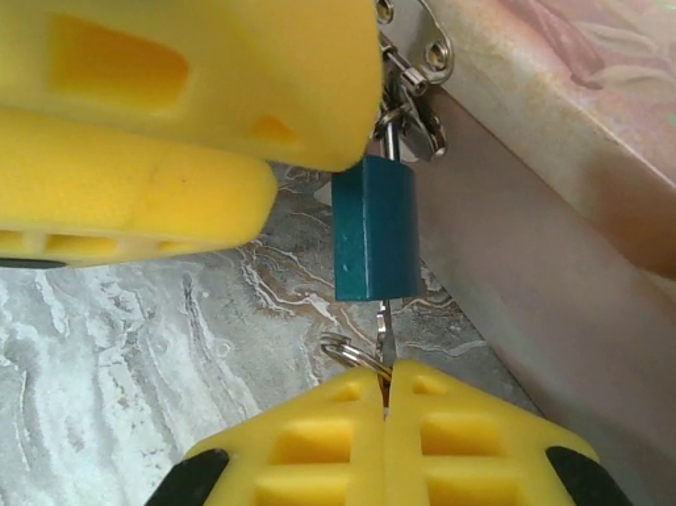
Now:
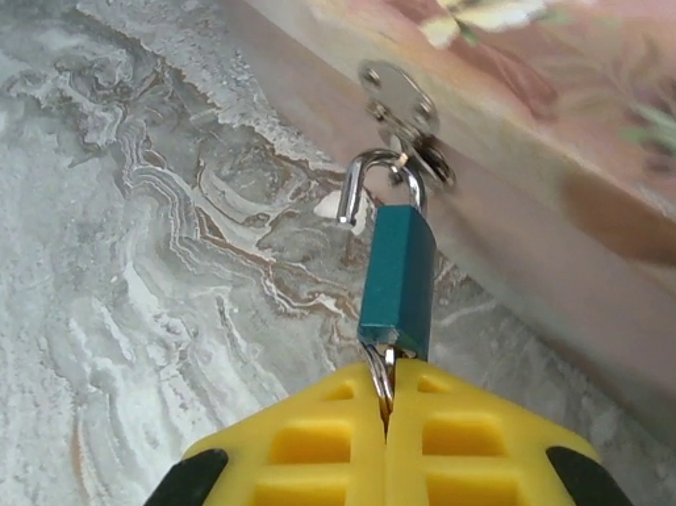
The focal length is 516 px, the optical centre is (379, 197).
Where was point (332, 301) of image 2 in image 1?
[324, 304]
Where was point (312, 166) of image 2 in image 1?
hidden
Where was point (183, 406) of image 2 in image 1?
[123, 403]
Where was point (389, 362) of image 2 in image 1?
moved
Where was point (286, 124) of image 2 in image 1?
hidden
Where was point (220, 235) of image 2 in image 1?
hidden
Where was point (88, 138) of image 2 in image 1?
hidden
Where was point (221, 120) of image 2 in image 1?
hidden
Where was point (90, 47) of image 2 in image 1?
out of view
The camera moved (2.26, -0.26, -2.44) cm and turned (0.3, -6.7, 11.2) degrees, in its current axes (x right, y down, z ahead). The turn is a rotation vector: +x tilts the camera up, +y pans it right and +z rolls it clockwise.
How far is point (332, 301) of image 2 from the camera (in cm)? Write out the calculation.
In image 1: (324, 304)
Lens distortion: small
Corrected for the turn = (324, 304) rotated by (-0.3, 6.7, -11.2) degrees = (406, 309)
Shift in x = 406 - 332 = 74 px
Pixels from centre = 406 - 379 = 27 px
Depth = (focal length * move right - pixels from centre * move ahead) / shift = (516 * 2.26 - 27 * (-2.44)) / 74 = (1166.16 - (-65.88)) / 74 = 1232.04 / 74 = 16.6 cm
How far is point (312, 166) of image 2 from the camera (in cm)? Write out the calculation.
In image 1: hidden, so can't triangulate
Estimated depth ~ 20.1 cm
